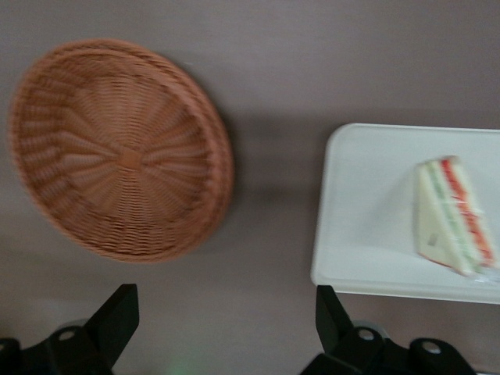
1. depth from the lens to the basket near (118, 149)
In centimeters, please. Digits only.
42.0
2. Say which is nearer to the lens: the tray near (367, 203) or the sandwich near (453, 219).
sandwich
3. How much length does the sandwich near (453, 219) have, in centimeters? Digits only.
14.9
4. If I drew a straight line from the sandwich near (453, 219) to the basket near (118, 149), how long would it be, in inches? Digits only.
17.5
